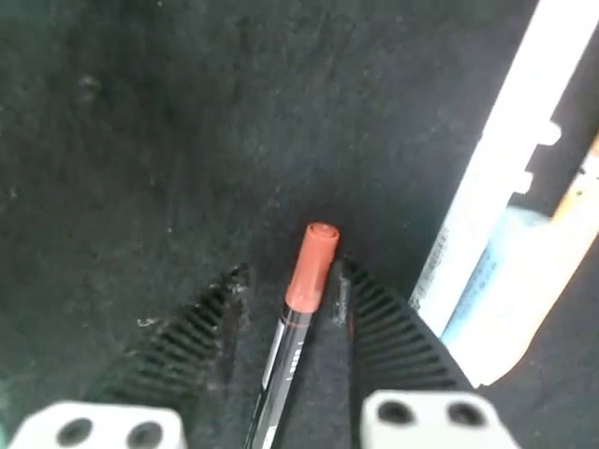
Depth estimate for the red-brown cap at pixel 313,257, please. 12.3 cm
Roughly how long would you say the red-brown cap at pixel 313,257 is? 2.9 cm
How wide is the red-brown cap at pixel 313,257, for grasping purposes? 1.0 cm
